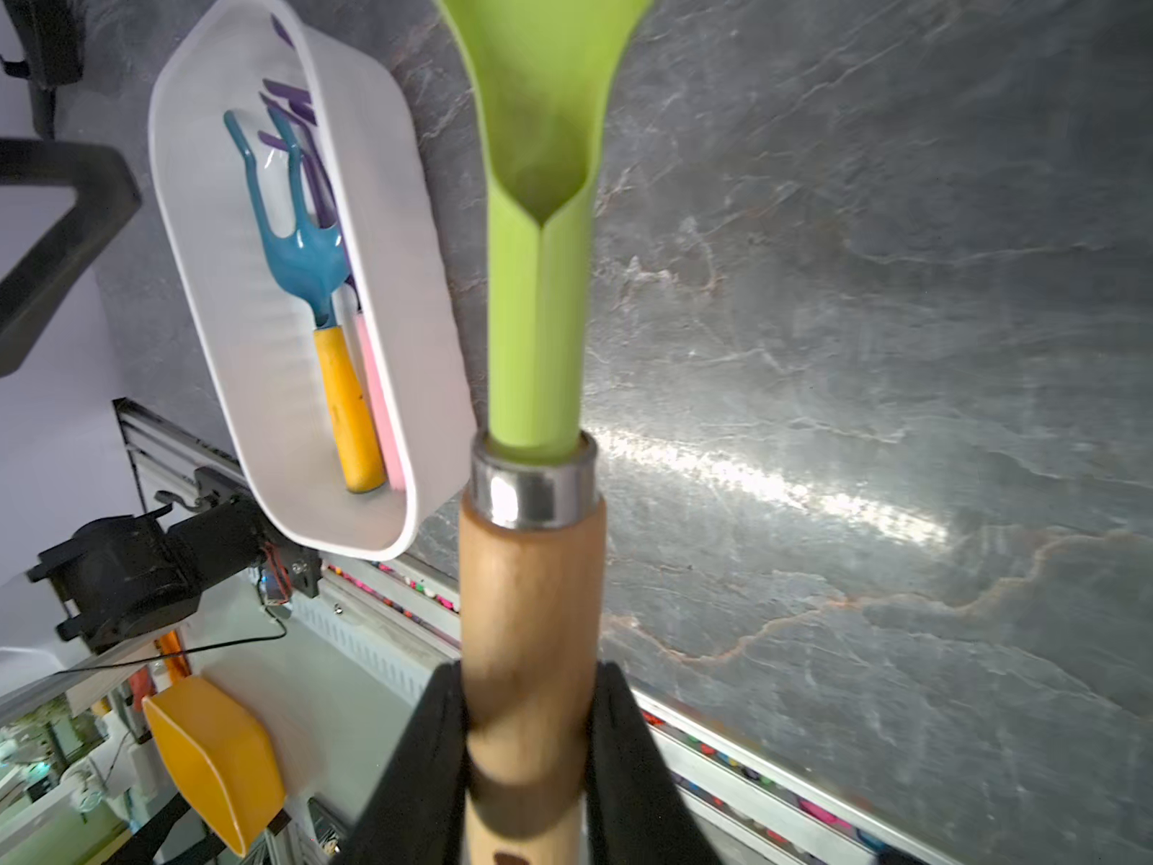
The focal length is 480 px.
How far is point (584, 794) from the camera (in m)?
0.063
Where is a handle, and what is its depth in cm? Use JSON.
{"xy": [354, 437], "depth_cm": 30.2}
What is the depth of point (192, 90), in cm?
24.8
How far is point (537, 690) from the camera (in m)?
0.066
